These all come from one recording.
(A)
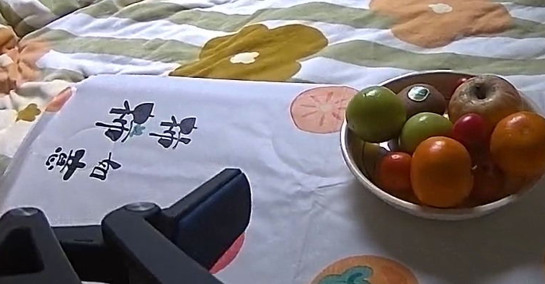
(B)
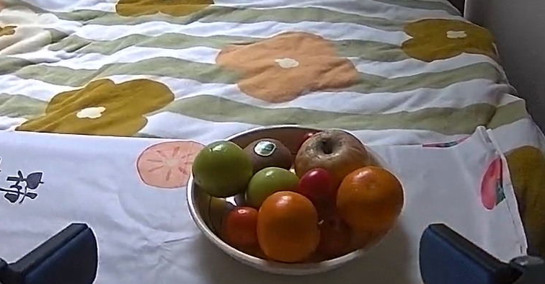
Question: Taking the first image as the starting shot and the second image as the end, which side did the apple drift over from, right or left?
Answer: right

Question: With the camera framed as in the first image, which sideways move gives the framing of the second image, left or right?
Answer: right

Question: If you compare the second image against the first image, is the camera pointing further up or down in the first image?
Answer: down

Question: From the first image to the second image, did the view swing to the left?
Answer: no

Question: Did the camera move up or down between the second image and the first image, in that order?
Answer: down

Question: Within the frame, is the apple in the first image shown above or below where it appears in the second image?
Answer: above

